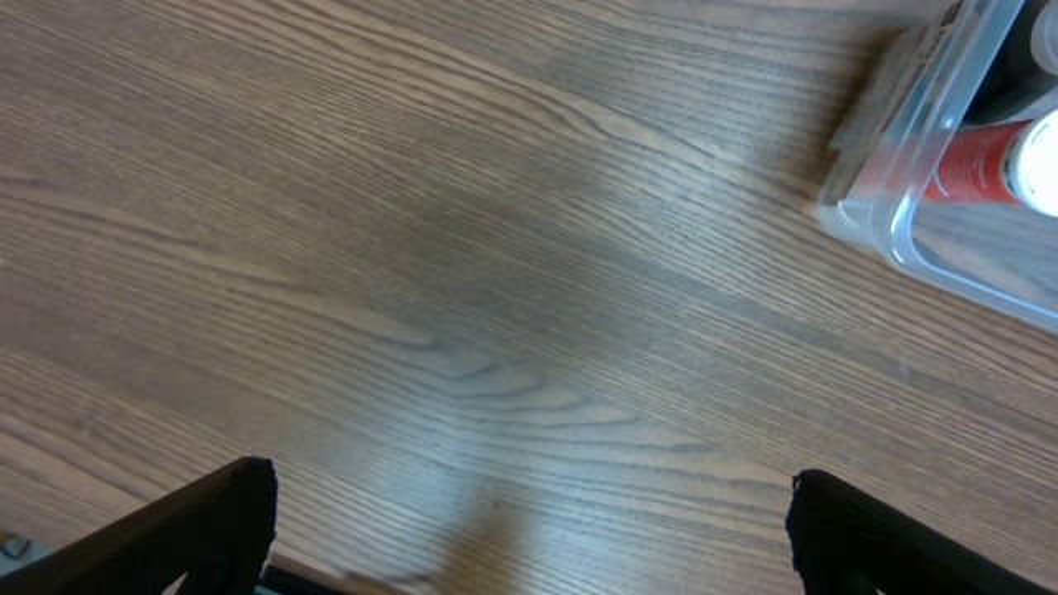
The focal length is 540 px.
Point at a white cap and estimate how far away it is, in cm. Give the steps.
Position in the image: (1034, 156)
Opposite edges: (1034, 121), (1034, 209)
Apparent size = 209 - 121 = 88 px
Actual size ~ 2.7 cm
Distance from the camera = focal length * actual size / apparent size = 540 * 2.7 / 88 = 16.6 cm
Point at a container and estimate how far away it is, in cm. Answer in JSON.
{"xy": [976, 247], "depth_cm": 29.5}
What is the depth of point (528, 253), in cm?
31.6
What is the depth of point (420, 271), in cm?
32.4
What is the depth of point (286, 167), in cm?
31.7
